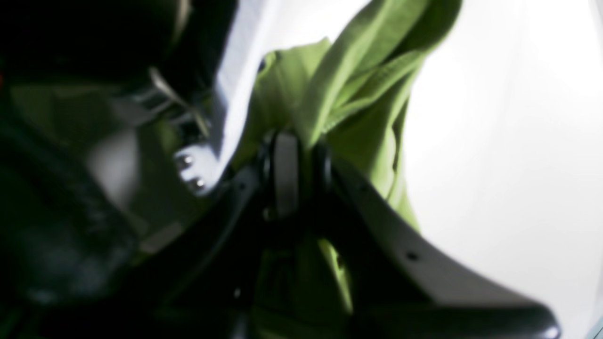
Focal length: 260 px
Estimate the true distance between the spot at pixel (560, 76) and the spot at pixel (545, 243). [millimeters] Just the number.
200
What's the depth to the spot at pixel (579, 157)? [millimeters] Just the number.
313
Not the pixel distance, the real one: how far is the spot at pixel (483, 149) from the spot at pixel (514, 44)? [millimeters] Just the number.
104
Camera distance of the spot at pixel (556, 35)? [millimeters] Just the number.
264
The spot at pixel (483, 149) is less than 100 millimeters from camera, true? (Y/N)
N
